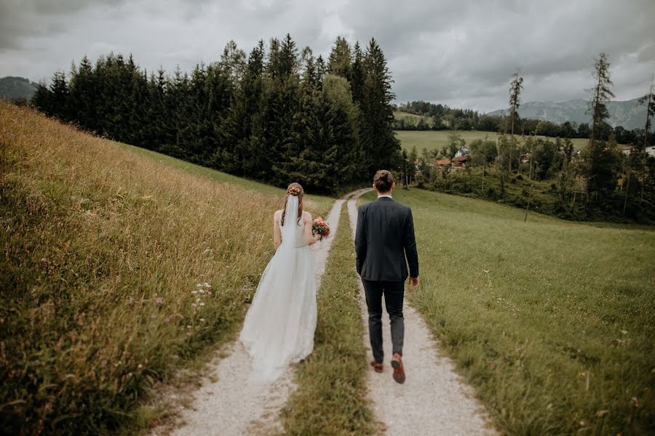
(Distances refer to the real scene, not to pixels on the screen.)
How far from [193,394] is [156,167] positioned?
12.7m

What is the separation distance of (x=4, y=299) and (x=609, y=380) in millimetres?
8914

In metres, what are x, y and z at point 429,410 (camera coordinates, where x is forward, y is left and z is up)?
(3.79, -1.32, -2.48)

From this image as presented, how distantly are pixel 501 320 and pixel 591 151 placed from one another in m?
55.4

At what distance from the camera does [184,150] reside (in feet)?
136

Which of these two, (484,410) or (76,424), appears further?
(484,410)

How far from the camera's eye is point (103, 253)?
6031 millimetres

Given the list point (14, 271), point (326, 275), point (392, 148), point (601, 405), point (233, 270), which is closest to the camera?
point (601, 405)

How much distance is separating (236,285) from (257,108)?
37197mm

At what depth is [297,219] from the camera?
5324 millimetres

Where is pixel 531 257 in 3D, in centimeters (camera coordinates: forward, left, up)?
(1370, -949, -184)

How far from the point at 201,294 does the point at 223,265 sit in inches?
61.4

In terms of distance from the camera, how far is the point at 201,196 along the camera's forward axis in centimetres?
1177

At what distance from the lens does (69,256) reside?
5.51 metres

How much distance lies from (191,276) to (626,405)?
735 centimetres

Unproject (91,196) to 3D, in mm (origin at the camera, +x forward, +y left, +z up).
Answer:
(8023, 6431, 585)

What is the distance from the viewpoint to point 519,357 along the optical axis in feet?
15.4

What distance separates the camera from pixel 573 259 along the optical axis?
46.3ft

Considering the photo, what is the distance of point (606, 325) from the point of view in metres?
6.84

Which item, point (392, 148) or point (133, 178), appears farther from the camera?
point (392, 148)

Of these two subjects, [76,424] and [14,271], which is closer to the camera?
[76,424]

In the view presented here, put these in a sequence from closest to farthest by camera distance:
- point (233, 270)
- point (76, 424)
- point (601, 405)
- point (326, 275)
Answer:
1. point (76, 424)
2. point (601, 405)
3. point (233, 270)
4. point (326, 275)

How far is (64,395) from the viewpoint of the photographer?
3.23 metres
